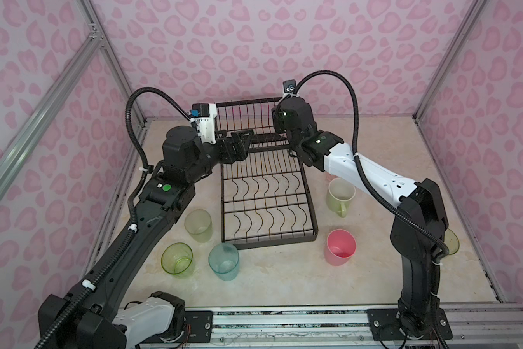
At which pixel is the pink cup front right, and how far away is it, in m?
(340, 245), 0.859 m
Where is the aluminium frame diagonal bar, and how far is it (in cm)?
(92, 44), 88.6 cm
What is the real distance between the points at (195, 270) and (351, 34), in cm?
90.1
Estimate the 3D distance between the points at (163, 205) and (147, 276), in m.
0.45
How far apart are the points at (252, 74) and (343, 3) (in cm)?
39.5
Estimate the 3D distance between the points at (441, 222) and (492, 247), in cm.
53.9
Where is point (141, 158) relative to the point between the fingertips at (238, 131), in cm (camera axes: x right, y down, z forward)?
-18.1, 6.0, -15.5
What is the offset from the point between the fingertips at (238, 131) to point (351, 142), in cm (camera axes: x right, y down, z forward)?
25.1, 2.8, -12.2
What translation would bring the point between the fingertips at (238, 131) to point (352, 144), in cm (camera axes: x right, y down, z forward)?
25.0, 3.1, -12.6
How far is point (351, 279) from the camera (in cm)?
82.8
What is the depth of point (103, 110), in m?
1.02
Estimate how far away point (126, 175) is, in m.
1.09
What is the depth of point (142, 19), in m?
0.94
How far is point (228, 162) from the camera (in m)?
0.66
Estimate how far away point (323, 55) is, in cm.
104.8
